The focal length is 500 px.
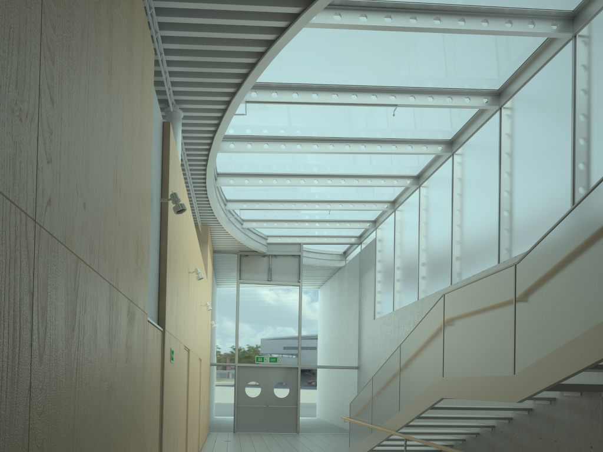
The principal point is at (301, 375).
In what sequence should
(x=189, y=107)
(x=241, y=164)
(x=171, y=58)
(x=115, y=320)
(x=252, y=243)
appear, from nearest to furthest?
(x=115, y=320), (x=171, y=58), (x=189, y=107), (x=241, y=164), (x=252, y=243)

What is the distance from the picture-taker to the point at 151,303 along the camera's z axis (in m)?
4.47

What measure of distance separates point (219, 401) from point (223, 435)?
4.08ft

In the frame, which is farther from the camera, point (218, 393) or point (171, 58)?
point (218, 393)

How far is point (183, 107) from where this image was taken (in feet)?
22.5

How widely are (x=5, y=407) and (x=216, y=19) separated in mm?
5263

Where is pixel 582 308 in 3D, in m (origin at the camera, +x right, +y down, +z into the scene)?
(2.03, -0.48, 3.61)

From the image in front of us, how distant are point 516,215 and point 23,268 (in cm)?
731

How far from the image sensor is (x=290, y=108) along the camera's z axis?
26.2 feet

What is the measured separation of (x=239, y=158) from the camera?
9.80 metres

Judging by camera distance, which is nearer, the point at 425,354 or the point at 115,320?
the point at 115,320

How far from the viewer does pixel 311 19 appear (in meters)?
5.16

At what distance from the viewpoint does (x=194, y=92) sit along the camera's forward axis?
6580 mm

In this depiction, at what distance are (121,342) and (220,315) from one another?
12835mm

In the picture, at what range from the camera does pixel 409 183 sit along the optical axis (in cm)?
1161

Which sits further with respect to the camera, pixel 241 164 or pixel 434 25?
pixel 241 164

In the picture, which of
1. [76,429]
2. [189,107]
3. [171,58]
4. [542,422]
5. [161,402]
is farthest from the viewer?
[189,107]

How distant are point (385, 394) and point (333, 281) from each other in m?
8.62

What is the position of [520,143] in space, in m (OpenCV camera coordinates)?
(3.18, -3.38, 7.27)

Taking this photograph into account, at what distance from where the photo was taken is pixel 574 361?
3.66 metres

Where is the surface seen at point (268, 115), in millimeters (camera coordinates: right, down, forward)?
(-542, -4250, 8154)

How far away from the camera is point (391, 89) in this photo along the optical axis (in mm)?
7528

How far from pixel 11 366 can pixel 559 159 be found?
6.96 meters
